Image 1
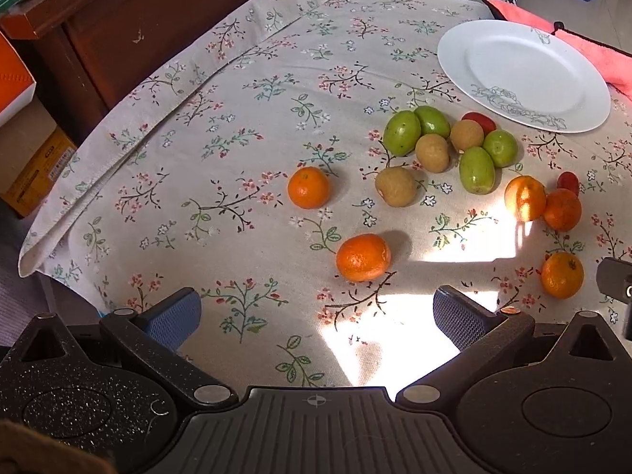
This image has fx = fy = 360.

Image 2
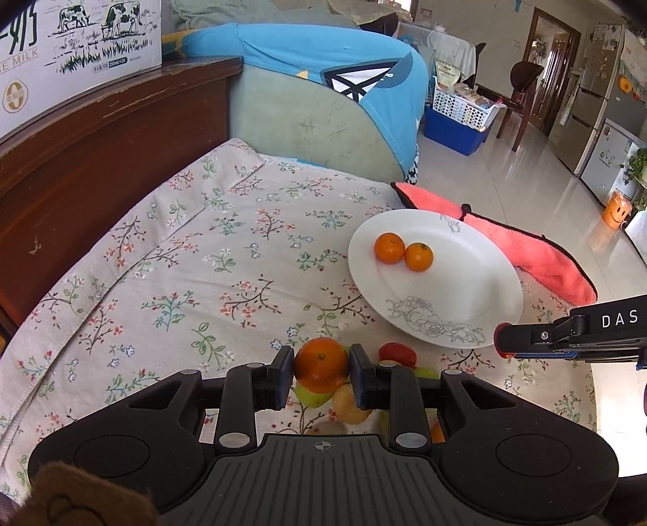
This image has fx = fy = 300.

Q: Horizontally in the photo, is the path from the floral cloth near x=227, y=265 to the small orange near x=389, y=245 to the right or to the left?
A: right
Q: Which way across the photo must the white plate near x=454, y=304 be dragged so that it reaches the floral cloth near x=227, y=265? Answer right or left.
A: left
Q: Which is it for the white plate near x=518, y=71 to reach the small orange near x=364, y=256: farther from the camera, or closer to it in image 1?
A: closer
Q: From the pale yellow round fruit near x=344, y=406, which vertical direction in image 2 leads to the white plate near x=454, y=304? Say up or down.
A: up
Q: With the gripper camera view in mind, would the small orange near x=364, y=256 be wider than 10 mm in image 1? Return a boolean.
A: true
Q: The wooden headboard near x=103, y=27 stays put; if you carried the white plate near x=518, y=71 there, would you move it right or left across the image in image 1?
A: left
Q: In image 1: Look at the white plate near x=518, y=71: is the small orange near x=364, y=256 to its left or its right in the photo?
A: left
